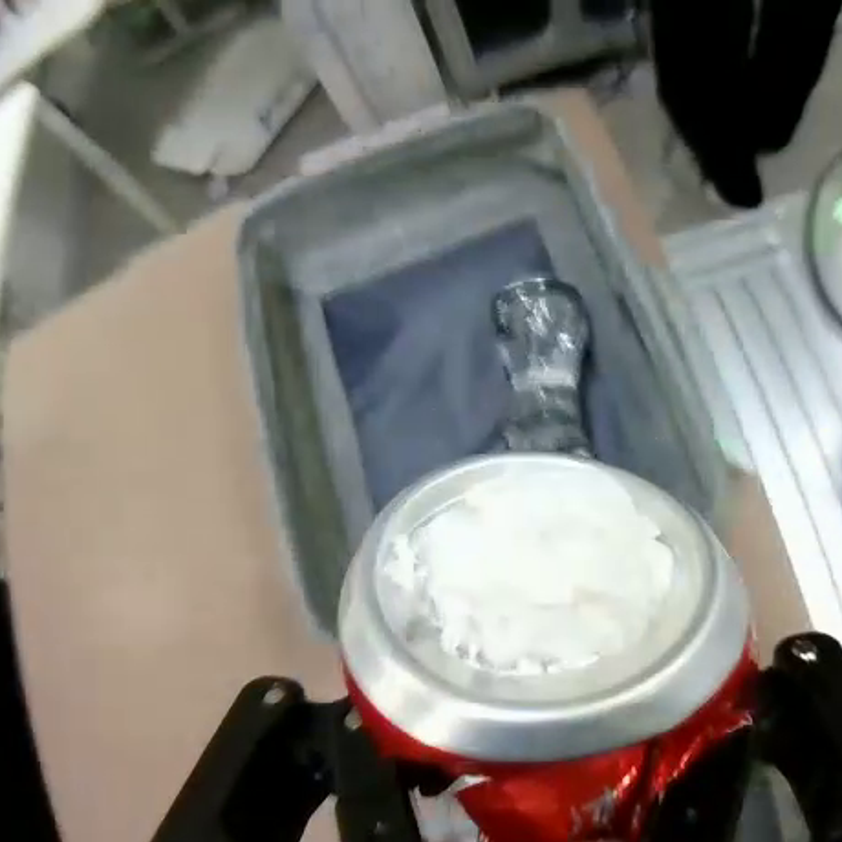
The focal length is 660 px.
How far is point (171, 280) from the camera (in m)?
0.501
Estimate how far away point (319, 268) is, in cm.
44.7
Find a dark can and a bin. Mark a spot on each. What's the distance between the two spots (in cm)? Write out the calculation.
Dark can: at (544, 359), depth ≈ 37.4 cm
Bin: at (279, 394), depth ≈ 38.5 cm
Offset across the image ≈ 16.0 cm
Depth offset = 38.5 - 37.4 = 1.1 cm
Distance = √(offset across the image² + depth offset²) = √(16.0² + 1.1²) = 16.0 cm
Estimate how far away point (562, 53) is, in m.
1.429
